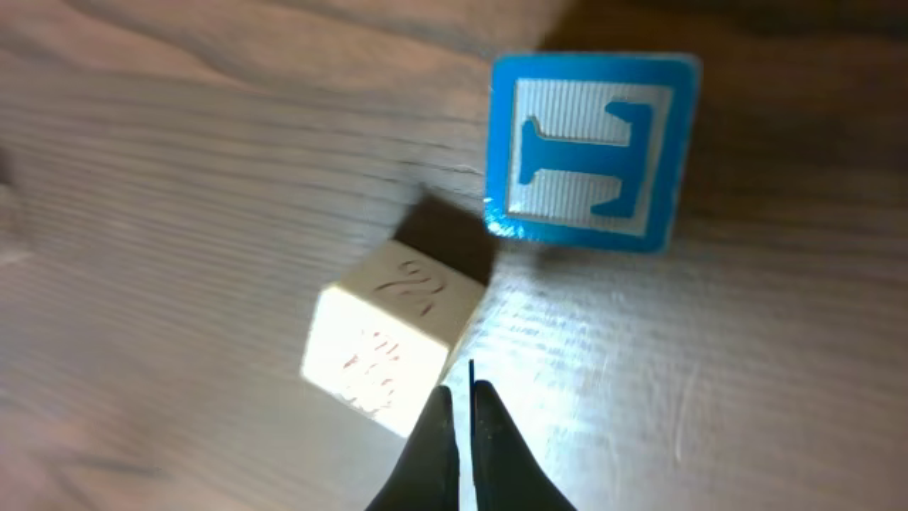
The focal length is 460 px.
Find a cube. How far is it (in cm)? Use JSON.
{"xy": [395, 310], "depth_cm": 9.8}
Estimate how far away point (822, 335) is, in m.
0.097
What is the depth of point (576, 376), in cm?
12.1
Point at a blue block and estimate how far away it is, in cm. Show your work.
Pixel: (590, 121)
Edges: (488, 142), (684, 154)
Size in the image = √((684 - 488)² + (154 - 142)²) = 196 px
Actual size ≈ 3.0 cm
Depth = focal length × actual size / size in the image = 460 × 3.0 / 196 = 7.0 cm
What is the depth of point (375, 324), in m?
0.097
